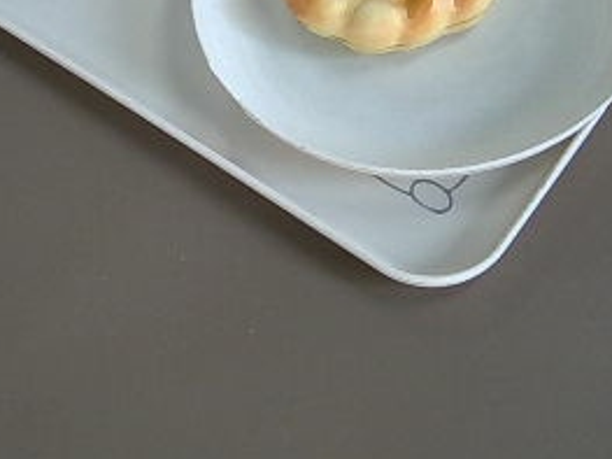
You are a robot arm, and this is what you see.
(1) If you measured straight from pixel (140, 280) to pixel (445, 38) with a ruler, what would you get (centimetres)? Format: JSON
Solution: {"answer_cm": 16.8}
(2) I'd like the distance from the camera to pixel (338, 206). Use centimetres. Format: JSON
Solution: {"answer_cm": 44.7}
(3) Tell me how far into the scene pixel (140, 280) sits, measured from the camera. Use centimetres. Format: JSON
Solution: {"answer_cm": 44.4}
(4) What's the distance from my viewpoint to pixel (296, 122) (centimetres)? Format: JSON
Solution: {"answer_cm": 45.7}
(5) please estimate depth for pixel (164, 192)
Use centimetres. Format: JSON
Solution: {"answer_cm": 46.1}
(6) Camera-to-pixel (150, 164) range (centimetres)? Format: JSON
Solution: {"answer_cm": 46.7}
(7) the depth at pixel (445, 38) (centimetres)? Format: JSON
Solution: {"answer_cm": 47.1}
